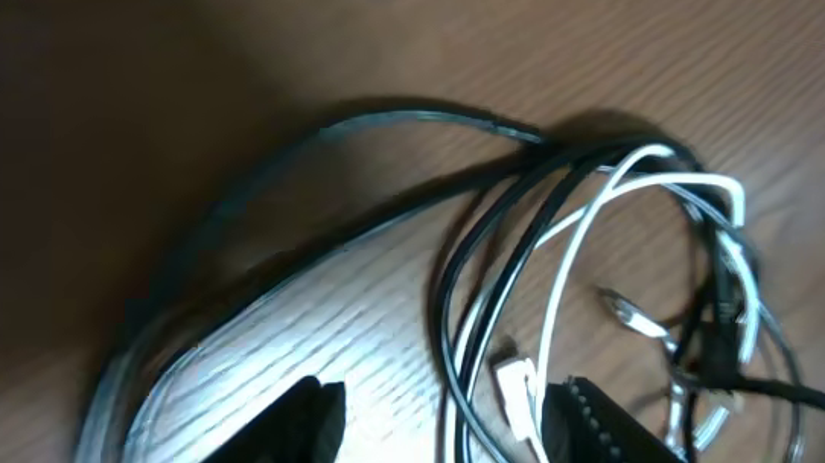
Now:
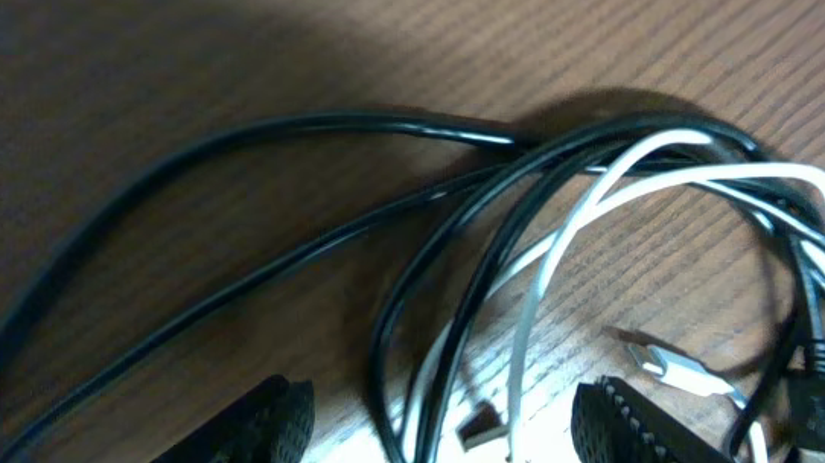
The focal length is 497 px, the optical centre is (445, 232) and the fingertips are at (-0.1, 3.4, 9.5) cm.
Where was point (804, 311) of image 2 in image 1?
[714, 280]
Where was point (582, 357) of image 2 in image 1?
[574, 306]
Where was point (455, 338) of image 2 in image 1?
[499, 292]
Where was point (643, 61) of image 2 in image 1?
[633, 91]
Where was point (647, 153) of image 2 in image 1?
[636, 160]
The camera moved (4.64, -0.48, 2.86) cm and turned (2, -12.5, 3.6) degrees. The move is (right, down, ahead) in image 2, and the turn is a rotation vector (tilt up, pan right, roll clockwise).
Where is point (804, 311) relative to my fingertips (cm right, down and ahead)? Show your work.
In image 1: (714, 280)
Lens distortion: small
Corrected for the turn = (714, 280) rotated by (-2, 12.5, -3.6) degrees = (881, 283)
Disparity in x = 881 − 804 = 77 px
Pixels from centre = 881 − 445 = 436 px
Depth = (focal length × move right − pixels from centre × move ahead) ÷ disparity = (497 × 4.64 − 436 × 2.86) ÷ 77 = (2306.08 − 1246.96) ÷ 77 = 1059.12 ÷ 77 = 13.8 cm
Right of the camera = (x − centre x) × depth ÷ focal length = (804 − 445) × 13.8 ÷ 497 = 10.0 cm
Down from the camera = (y − centre y) × depth ÷ focal length = (311 − 232) × 13.8 ÷ 497 = 2.2 cm
Offset = (right, down, depth) − fingertips = (10.0, 2.2, 13.8) − (-0.1, 3.4, 9.5) = (10.1, -1.2, 4.3) cm
Is that point where the fingertips would close? no
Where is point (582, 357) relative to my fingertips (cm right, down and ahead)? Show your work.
In image 1: (574, 306)
Lens distortion: small
Corrected for the turn = (574, 306) rotated by (-2, 12.5, -3.6) degrees = (706, 319)
Disparity in x = 706 − 582 = 124 px
Pixels from centre = 706 − 445 = 261 px
Depth = (focal length × move right − pixels from centre × move ahead) ÷ disparity = (497 × 4.64 − 261 × 2.86) ÷ 124 = (2306.08 − 746.46) ÷ 124 = 1559.62 ÷ 124 = 12.6 cm
Right of the camera = (x − centre x) × depth ÷ focal length = (582 − 445) × 12.6 ÷ 497 = 3.5 cm
Down from the camera = (y − centre y) × depth ÷ focal length = (357 − 232) × 12.6 ÷ 497 = 3.2 cm
Offset = (right, down, depth) − fingertips = (3.5, 3.2, 12.6) − (-0.1, 3.4, 9.5) = (3.6, -0.2, 3.1) cm
Is that point where the fingertips would close? no
